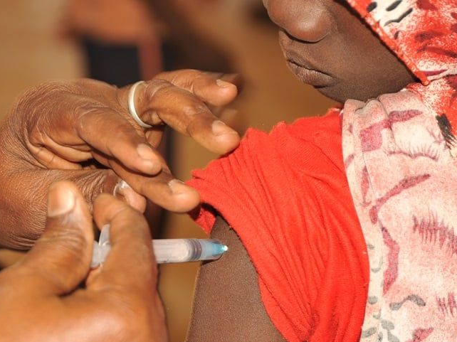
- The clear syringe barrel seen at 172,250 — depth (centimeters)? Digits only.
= 56.2
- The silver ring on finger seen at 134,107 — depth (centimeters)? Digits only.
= 61.9
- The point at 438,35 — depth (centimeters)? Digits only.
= 56.7
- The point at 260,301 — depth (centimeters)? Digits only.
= 57.8
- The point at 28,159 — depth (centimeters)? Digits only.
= 65.9
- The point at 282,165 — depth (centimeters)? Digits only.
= 58.3
